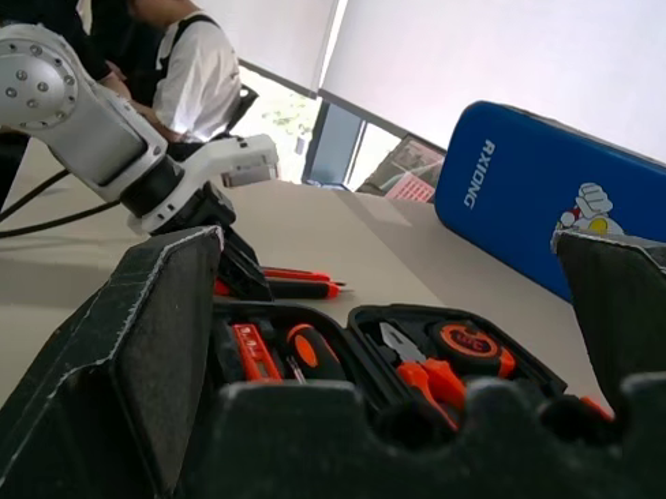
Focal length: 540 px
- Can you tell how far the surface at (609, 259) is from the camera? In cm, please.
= 8.0
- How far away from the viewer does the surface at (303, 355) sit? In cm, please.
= 34.6
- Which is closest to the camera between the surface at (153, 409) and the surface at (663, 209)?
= surface at (153, 409)
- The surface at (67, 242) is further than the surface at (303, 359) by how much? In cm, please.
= 8.4
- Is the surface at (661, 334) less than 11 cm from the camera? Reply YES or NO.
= YES
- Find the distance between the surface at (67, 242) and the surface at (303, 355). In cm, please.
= 21.9
